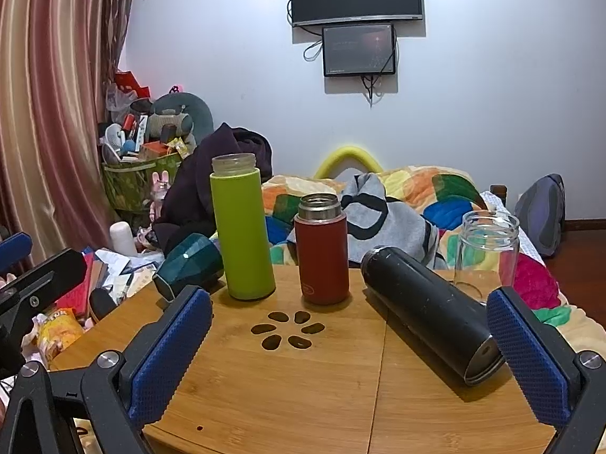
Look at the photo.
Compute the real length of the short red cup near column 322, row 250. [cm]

I'd say 13.6 cm.

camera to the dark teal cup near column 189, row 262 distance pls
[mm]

Around 385 mm.

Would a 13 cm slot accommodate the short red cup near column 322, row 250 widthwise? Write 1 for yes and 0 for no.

1

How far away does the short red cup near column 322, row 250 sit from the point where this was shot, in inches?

It's about 14.4 in away.

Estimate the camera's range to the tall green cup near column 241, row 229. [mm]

Its depth is about 374 mm.

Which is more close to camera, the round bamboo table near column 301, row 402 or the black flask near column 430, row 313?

I'd say the round bamboo table.

